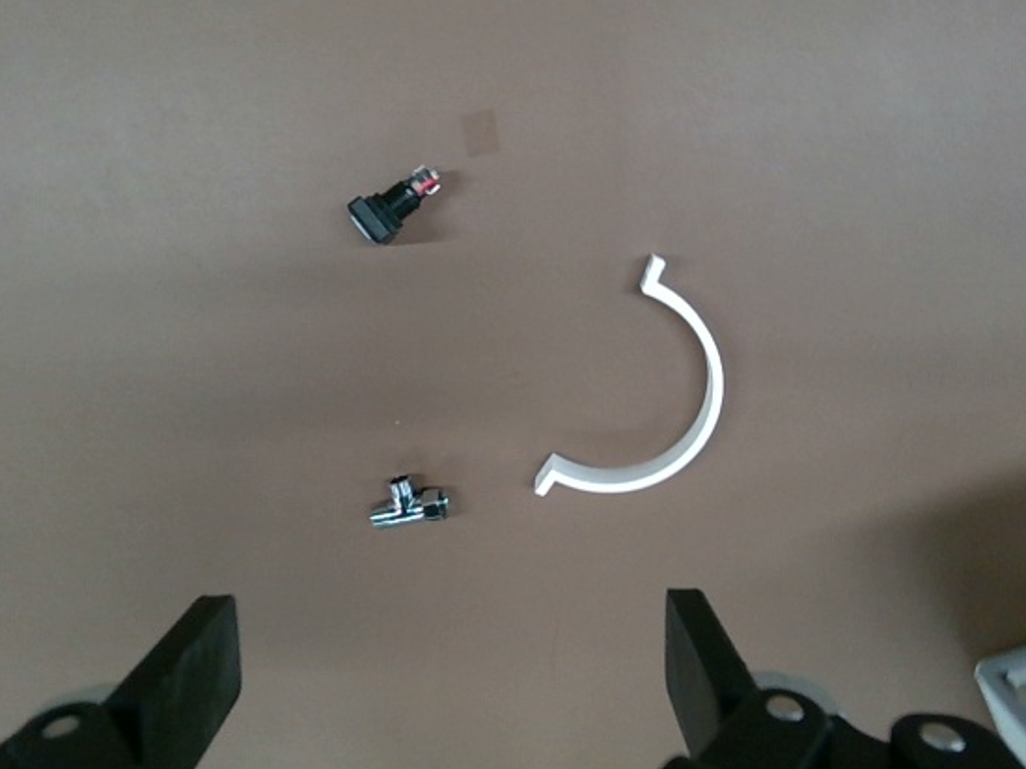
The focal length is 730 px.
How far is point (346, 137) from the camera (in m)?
0.511
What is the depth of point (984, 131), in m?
0.468
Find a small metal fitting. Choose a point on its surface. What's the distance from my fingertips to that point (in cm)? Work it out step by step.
Where the fingertips would meet: at (456, 608), depth ≈ 16.4 cm
Small metal fitting: at (411, 504), depth ≈ 55.6 cm
Forward = object depth - fingertip depth = 55.6 - 16.4 = 39.2 cm
Right of the fingertips ≈ -5.9 cm
Down from the fingertips ≈ 6.8 cm
Distance = √(forward² + right² + down²) = √(39.2² + (-5.9)² + 6.8²) = 40.2 cm
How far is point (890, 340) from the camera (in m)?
0.504
